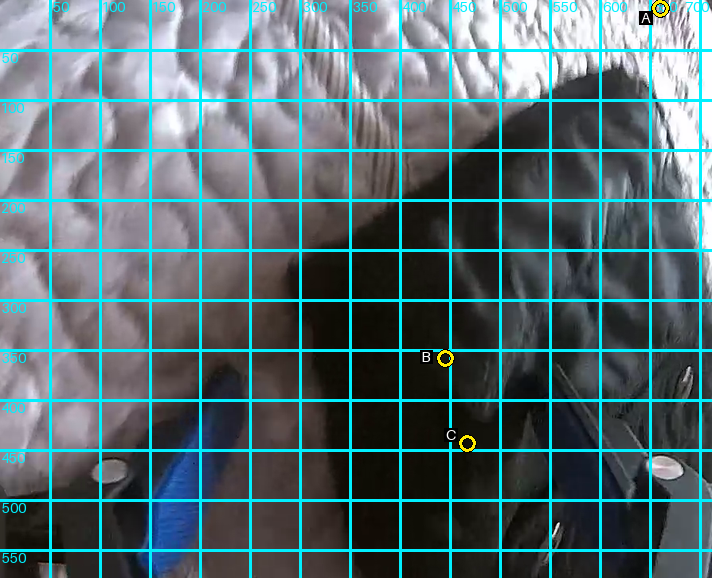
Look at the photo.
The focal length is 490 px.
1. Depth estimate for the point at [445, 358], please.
~10.7 centimeters
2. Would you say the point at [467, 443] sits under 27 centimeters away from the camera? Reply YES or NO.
YES
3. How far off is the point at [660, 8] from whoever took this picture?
~40.1 centimeters
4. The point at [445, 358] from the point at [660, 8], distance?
~53.8 centimeters
